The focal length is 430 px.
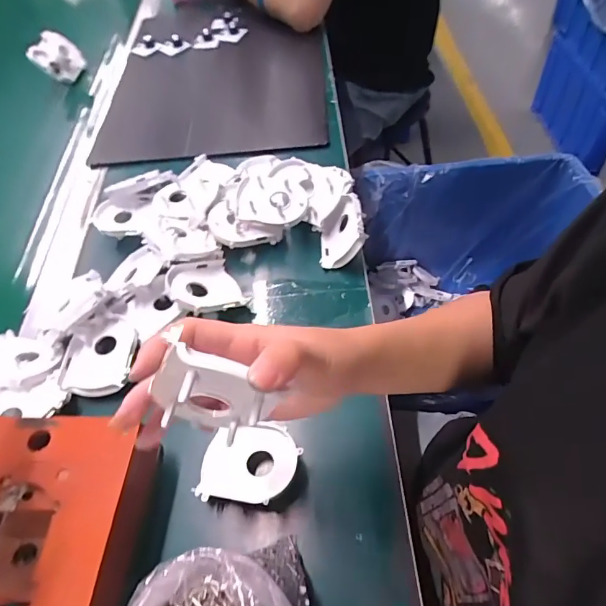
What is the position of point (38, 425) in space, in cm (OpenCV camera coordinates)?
(-20.8, 9.7, 34.8)

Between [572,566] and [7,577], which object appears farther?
[7,577]

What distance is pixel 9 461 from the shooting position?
328 millimetres

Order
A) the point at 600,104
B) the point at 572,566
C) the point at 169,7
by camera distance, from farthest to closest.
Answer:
the point at 600,104
the point at 169,7
the point at 572,566

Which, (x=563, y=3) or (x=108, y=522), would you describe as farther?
(x=563, y=3)

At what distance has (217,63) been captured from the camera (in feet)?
2.768

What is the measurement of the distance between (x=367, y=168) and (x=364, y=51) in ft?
1.025

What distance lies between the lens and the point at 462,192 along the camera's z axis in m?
0.846

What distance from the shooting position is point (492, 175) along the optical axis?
821 mm

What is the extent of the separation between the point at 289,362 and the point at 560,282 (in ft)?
0.599

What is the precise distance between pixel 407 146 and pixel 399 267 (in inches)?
39.98

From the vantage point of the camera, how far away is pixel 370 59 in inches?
39.63

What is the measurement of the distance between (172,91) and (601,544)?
3.223ft

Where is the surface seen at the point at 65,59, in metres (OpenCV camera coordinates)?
(-0.386, -0.396, 0.766)

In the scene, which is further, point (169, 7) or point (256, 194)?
point (169, 7)

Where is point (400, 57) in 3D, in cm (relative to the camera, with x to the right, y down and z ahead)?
(22.8, -56.1, 102.5)

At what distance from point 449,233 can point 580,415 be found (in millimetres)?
761

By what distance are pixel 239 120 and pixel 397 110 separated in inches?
15.78

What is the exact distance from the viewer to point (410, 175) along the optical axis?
0.831 m

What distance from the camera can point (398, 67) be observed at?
106.7 centimetres

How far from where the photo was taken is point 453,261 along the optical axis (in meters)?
0.961

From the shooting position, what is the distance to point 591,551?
17.9cm

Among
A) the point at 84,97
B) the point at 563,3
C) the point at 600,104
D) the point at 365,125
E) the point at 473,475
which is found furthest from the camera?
the point at 563,3
